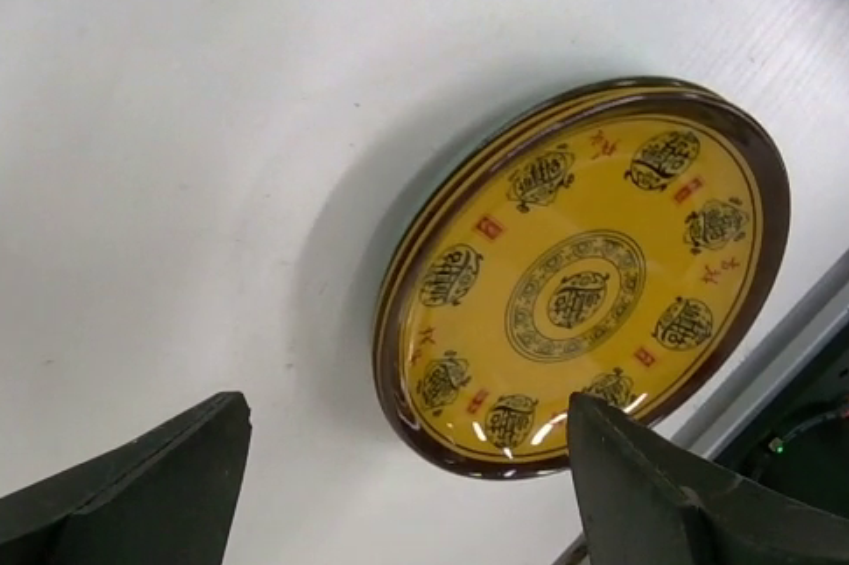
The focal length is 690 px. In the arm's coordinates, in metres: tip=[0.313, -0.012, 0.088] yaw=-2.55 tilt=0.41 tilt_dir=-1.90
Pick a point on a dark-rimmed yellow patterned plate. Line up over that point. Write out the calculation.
Dark-rimmed yellow patterned plate: at (583, 279)
Going straight down, the gripper lands at: (328, 247)
Offset right in the image ≈ 0.084 m
Offset up in the image ≈ -0.024 m
Image right, in the arm's axes = (cos(yaw), sin(yaw)) = (cos(-2.55), sin(-2.55)) = (-0.830, -0.558)
Image up, in the arm's axes = (-sin(yaw), cos(yaw)) = (0.558, -0.830)
Move = offset right * image right + offset up * image up = 0.084 * (-0.830, -0.558) + (-0.024) * (0.558, -0.830) = (-0.083, -0.027) m
Target = tip + move = (0.313, -0.012) + (-0.083, -0.027) = (0.230, -0.039) m
Distance to move = sqrt((-0.083)^2 + (-0.027)^2) = 0.087 m
Already lined up (within 0.02 m)? 0.087 >= 0.02, so no
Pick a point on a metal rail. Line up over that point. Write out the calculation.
Metal rail: at (846, 306)
Going straight down, the gripper lands at: (328, 247)
Offset right in the image ≈ 0.247 m
Offset up in the image ≈ -0.085 m
Image right, in the arm's axes = (cos(yaw), sin(yaw)) = (cos(-2.55), sin(-2.55)) = (-0.830, -0.558)
Image up, in the arm's axes = (-sin(yaw), cos(yaw)) = (0.558, -0.830)
Move = offset right * image right + offset up * image up = 0.247 * (-0.830, -0.558) + (-0.085) * (0.558, -0.830) = (-0.252, -0.067) m
Target = tip + move = (0.313, -0.012) + (-0.252, -0.067) = (0.061, -0.079) m
Distance to move = sqrt((-0.252)^2 + (-0.067)^2) = 0.261 m
Already lined up (within 0.02 m)? 0.261 >= 0.02, so no
